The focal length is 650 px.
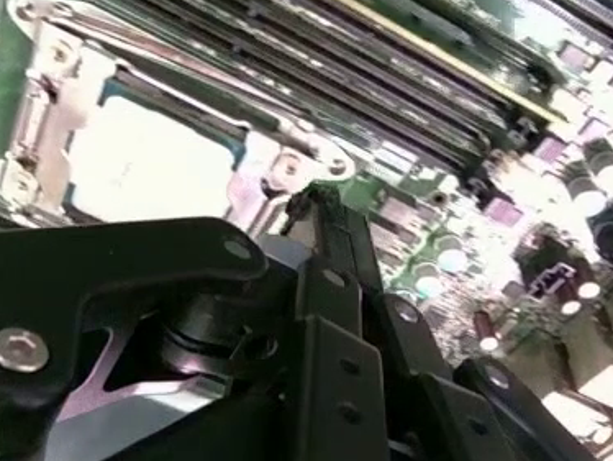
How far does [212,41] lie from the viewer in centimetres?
17.3

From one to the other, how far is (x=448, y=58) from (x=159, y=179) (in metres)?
0.092

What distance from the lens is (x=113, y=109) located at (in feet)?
0.591

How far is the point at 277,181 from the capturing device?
19.5 centimetres

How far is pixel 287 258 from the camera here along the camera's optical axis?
0.131 metres

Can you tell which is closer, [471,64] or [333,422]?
[333,422]

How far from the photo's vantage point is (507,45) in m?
0.168

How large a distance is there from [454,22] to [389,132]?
3.3cm

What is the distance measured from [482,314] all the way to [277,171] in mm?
88

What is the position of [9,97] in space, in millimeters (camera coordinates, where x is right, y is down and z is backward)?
(-87, -39, -188)

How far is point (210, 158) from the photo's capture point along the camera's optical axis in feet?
0.615

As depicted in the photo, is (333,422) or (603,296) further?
(603,296)

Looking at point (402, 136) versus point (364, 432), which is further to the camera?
point (402, 136)

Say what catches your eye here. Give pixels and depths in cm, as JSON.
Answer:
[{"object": "cpu", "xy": [149, 158], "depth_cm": 18.8}]

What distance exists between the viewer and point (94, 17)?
0.562 ft

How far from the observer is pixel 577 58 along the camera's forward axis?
6.72 inches

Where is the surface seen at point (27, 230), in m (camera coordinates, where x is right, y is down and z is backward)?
(-0.040, 0.000, -0.092)

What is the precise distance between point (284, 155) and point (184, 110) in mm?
31
